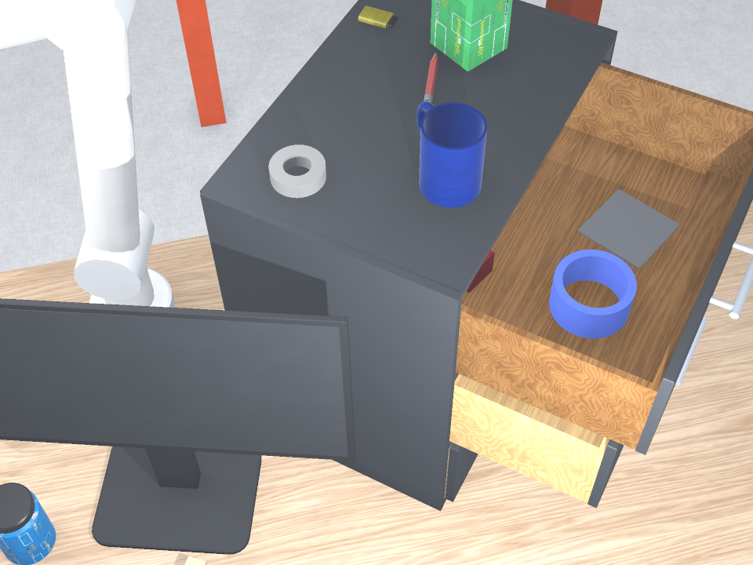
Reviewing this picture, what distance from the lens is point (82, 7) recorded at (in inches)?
45.84

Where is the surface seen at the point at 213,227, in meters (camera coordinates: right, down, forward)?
(-0.187, -0.063, 1.231)

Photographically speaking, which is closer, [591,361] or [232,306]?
[591,361]

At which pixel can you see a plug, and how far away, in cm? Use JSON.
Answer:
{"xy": [377, 17], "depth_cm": 135.7}

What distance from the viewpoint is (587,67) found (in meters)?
1.312

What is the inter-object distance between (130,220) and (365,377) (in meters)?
0.431

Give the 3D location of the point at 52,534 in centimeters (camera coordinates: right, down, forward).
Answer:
(-44.3, 34.5, 146.7)

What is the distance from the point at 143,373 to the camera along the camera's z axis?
125.7cm

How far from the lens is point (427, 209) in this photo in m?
1.176

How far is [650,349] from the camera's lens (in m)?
1.255

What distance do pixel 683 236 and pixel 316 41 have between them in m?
2.256

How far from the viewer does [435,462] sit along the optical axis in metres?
1.399

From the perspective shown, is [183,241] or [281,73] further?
[281,73]

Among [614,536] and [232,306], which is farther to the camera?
[614,536]

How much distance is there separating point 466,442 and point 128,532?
49.3cm

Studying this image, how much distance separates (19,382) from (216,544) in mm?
363

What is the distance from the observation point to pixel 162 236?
2940 millimetres

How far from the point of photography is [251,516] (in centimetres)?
149.2
